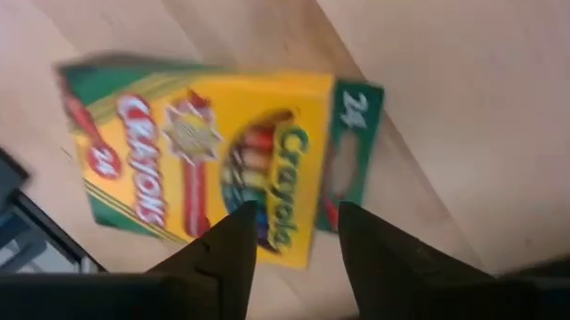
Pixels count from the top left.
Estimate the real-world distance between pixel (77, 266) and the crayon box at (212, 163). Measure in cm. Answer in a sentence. The real-world distance between pixel (77, 266) and the crayon box at (212, 163) is approximately 15.4 centimetres.
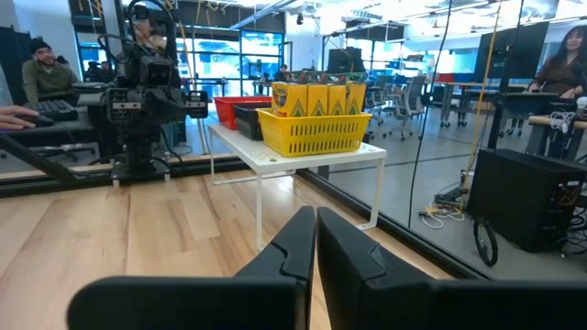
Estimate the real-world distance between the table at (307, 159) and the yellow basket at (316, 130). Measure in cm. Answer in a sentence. The real-world distance between the table at (307, 159) and the yellow basket at (316, 130) is approximately 4.3 centimetres.
